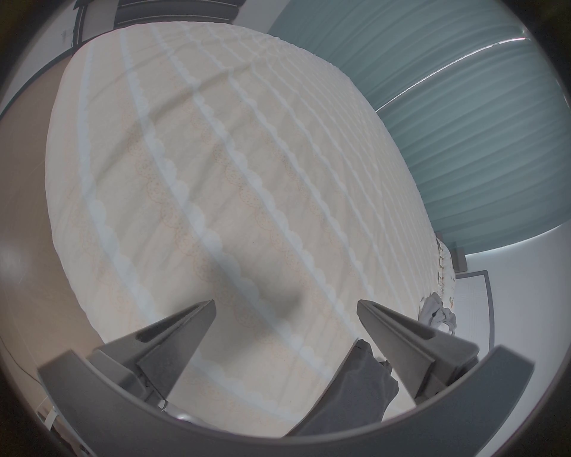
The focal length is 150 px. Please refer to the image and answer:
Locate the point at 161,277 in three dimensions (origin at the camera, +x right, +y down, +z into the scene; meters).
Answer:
(-0.100, 0.039, 0.101)

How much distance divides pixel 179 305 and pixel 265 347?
0.091 metres

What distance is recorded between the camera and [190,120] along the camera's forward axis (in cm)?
14.1

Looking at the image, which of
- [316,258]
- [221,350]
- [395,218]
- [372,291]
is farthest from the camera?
[395,218]

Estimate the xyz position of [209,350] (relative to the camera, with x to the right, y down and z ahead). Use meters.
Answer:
(-0.066, 0.105, 0.104)

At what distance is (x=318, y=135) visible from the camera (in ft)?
0.878

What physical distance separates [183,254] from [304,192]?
0.161 metres

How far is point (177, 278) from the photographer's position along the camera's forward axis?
10.8 centimetres

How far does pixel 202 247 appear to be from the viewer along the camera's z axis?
125 mm

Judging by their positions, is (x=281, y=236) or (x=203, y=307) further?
(x=281, y=236)

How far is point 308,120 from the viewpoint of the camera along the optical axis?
26.5 centimetres

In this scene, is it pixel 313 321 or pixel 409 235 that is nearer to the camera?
pixel 313 321

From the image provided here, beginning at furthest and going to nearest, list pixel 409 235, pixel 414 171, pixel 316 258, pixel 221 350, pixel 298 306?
pixel 414 171
pixel 409 235
pixel 316 258
pixel 298 306
pixel 221 350

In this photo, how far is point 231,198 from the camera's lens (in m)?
0.150

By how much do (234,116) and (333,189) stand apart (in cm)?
18.6

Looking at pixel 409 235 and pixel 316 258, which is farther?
pixel 409 235

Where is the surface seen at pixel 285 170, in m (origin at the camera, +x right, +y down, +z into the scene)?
(0.001, -0.078, 0.199)

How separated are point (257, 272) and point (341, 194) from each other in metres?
0.196

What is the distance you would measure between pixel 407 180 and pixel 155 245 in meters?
1.015

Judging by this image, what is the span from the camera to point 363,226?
274 mm

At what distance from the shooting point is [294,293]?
16.4 cm

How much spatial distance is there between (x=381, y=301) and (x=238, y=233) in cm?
30.0

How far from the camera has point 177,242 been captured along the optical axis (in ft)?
0.377
